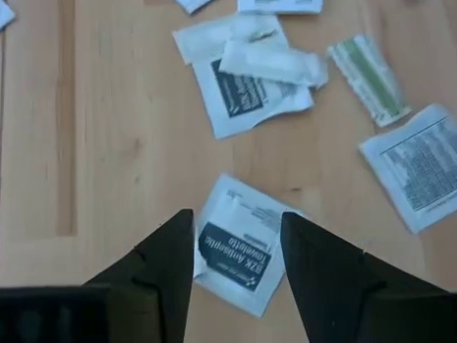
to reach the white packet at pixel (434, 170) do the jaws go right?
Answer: yes
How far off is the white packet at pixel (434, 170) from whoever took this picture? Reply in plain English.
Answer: The picture puts the white packet at pixel (434, 170) at a depth of 16.3 centimetres.
